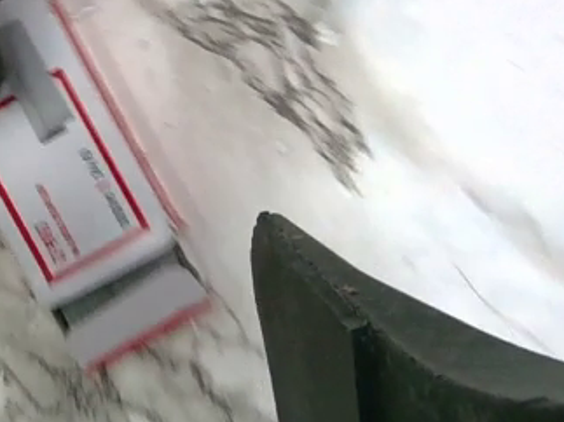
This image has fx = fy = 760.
**What's the depth of the spot at pixel column 175, row 34 in this frame (millimetres)?**
The camera is 183 millimetres from the spot at pixel column 175, row 34.

**Can you tell how far the spot at pixel column 51, row 335 is from the camera (millimetres)?**
The spot at pixel column 51, row 335 sits about 189 millimetres away.

**the depth at the spot at pixel column 123, row 286 (millimetres)?**
It's roughly 179 millimetres from the lens.

**From where this photo was taken, how far away is the spot at pixel column 262, row 384 (millimetres)?**
Maybe 199 millimetres.

